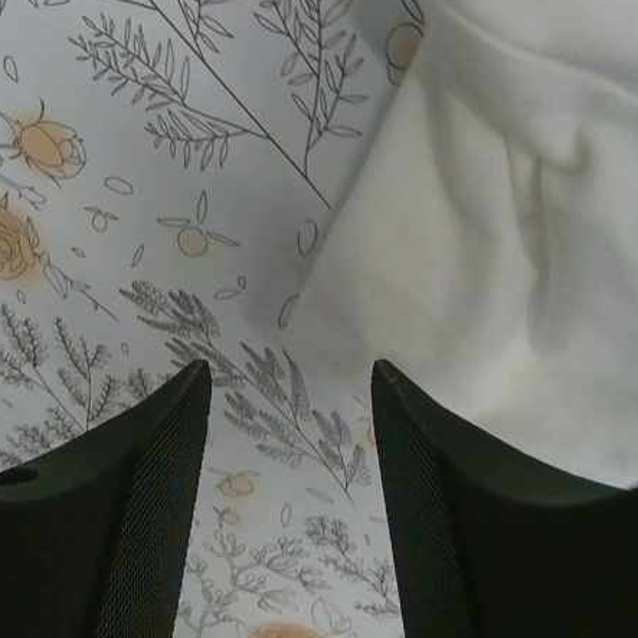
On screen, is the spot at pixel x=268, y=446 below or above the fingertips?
Below
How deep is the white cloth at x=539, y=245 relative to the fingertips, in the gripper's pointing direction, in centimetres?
2.3 cm
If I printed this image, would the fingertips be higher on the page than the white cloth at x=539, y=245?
No
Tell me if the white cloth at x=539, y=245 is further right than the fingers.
Yes
